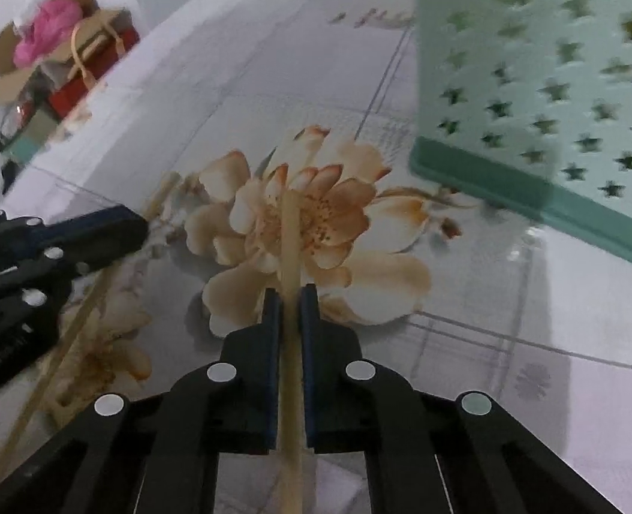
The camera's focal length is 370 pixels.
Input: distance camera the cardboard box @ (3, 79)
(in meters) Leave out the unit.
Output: 0.852
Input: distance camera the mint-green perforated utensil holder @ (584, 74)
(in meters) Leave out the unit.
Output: 0.083
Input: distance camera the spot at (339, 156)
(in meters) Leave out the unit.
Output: 0.182
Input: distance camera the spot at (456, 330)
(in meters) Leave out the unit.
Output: 0.130
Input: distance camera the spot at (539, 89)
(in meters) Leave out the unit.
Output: 0.099
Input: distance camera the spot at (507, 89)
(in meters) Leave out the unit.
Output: 0.107
